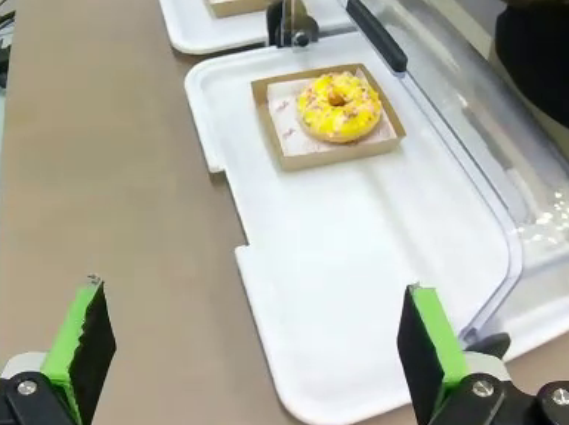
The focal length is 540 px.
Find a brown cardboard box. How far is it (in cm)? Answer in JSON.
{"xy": [349, 151], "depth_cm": 55.7}
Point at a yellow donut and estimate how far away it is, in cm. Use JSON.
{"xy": [339, 106], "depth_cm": 57.7}
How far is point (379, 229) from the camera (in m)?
0.500
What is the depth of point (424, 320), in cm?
11.4
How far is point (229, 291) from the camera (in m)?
0.475
